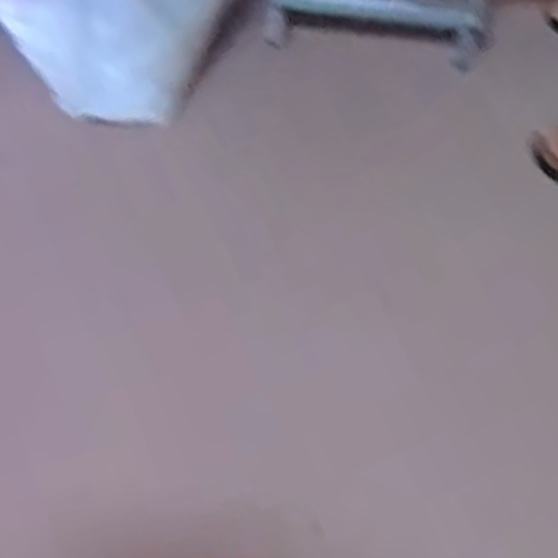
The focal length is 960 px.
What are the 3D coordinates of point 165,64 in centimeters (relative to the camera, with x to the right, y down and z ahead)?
(-15.7, -29.7, 130.5)

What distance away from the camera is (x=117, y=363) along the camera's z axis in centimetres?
145.1

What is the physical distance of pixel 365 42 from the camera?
1325 millimetres

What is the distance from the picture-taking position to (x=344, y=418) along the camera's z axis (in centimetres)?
120.4

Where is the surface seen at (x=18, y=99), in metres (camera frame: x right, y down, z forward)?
(-0.359, -0.246, 1.285)

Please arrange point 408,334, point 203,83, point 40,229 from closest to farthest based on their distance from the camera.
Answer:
1. point 408,334
2. point 203,83
3. point 40,229

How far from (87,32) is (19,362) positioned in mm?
589

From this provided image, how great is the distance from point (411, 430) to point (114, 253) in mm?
531

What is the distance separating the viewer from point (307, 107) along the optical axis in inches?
52.63

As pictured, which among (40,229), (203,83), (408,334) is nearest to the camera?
(408,334)

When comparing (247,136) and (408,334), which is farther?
(247,136)

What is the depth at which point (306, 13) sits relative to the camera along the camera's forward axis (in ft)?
4.251

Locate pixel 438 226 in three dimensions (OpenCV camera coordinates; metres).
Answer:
(0.205, -0.069, 1.250)

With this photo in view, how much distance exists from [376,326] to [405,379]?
79 millimetres

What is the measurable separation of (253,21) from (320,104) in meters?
0.150

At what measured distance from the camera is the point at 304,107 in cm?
133.8

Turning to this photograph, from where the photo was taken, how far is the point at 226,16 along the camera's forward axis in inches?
51.02

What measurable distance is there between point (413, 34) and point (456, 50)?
0.212ft

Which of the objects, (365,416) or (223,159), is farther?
(223,159)

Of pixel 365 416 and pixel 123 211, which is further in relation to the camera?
pixel 123 211

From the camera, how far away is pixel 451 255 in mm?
1207

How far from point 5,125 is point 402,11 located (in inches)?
22.88

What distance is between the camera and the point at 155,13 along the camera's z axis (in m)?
1.209
